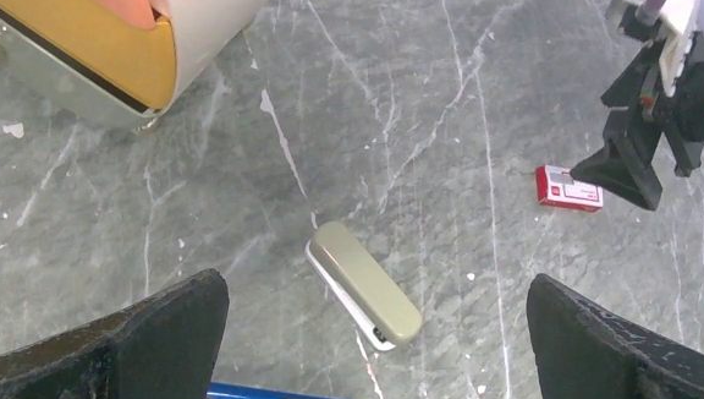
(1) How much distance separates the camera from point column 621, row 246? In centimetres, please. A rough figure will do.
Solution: 52
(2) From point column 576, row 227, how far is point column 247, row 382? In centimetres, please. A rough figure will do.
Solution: 34
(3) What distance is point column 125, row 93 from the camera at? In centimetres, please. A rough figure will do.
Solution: 32
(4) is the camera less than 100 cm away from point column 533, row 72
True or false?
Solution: True.
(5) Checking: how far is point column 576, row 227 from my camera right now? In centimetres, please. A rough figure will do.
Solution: 51
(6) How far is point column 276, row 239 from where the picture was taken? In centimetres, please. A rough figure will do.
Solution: 42
